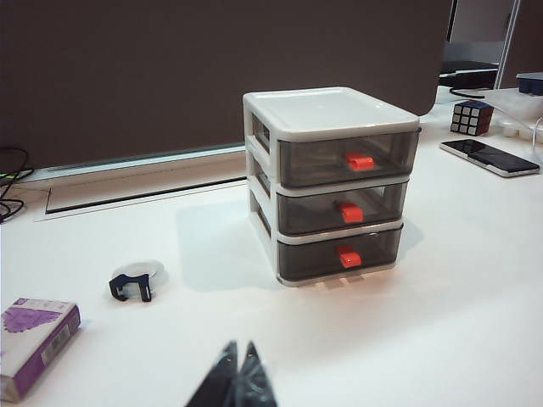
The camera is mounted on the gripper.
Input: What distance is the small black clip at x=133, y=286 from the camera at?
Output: Somewhere near 0.366m.
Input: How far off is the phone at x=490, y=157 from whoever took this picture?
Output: The phone at x=490, y=157 sits about 0.669m away.
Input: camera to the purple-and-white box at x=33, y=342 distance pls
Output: Its depth is about 0.286m.
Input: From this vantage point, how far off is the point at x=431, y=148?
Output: Around 0.753m.
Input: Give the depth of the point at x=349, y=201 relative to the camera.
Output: The depth is 0.353m.
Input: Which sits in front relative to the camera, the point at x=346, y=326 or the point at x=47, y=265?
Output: Going with the point at x=346, y=326.
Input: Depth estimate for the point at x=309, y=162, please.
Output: The camera is 0.321m from the point at x=309, y=162.
